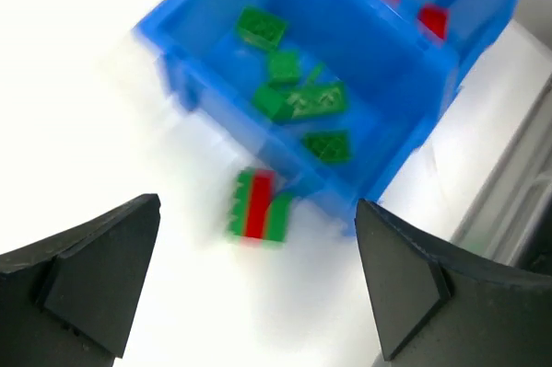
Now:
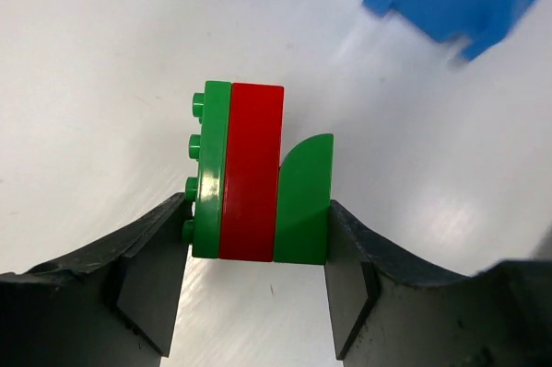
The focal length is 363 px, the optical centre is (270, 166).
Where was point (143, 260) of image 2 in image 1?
on the gripper
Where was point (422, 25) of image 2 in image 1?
[319, 207]
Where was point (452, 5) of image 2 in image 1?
[332, 210]
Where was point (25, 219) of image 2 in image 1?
hidden
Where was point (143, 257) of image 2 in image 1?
on the gripper
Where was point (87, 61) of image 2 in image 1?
hidden
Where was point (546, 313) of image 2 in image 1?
on the gripper
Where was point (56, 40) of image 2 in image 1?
[65, 211]
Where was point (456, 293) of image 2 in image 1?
on the gripper
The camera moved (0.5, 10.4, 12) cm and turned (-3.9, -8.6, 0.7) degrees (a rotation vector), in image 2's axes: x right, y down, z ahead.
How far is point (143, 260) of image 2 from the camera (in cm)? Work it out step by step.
In image 1: it moves with the camera, so can't triangulate
Depth ≈ 8.4 cm
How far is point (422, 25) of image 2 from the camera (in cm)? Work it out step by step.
In image 1: (319, 207)
Lens distortion: small
With the camera's turn undone = (319, 207) rotated by (3.9, 8.6, -0.7) degrees = (376, 182)
Disparity in y = 182 - 25 = 157 px
Pixels from centre = 182 - 166 = 16 px
Depth = (focal length × move down - pixels from centre × move ahead) / disparity = (363 × 10.4 - 16 × 12) / 157 = (3775.2 - 192) / 157 = 3583.2 / 157 = 22.8 cm
